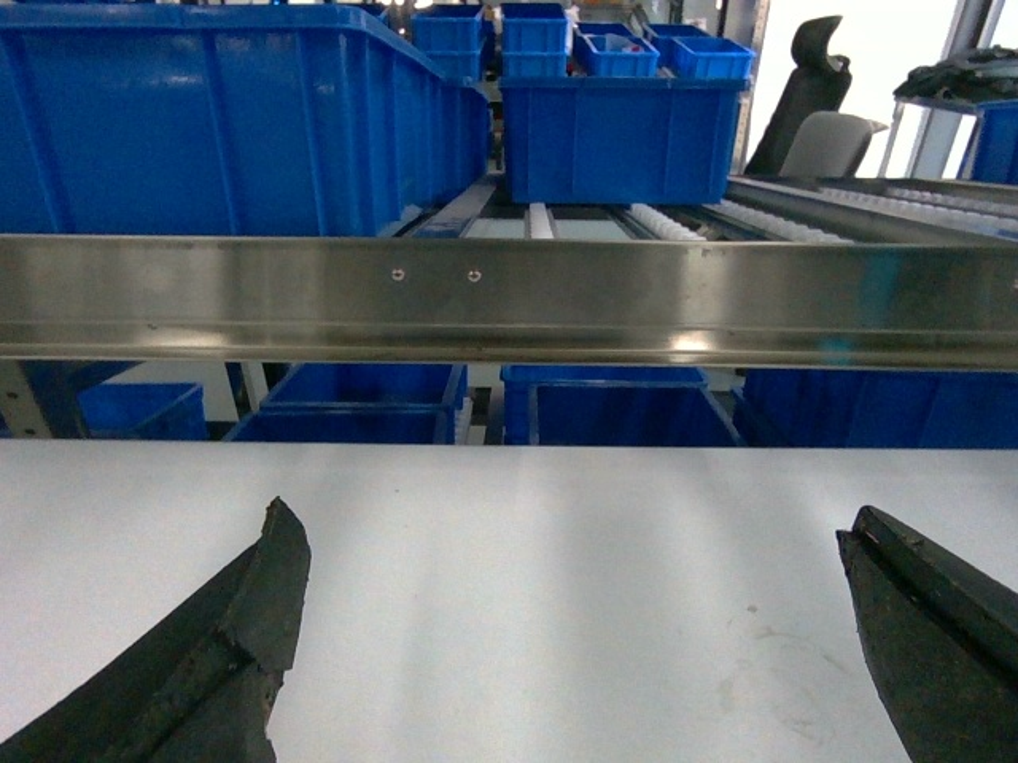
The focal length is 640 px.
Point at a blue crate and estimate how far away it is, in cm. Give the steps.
Position in the image: (575, 151)
Edges: (504, 139), (731, 141)
Span in the image = √((731 - 504)² + (141 - 139)²) = 227 px
Real span ≈ 32.5 cm
Depth = focal length · real span / span in the image = 640 · 32.5 / 227 = 91.6 cm
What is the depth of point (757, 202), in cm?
101.4
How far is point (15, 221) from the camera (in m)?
0.483
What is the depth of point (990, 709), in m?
0.069
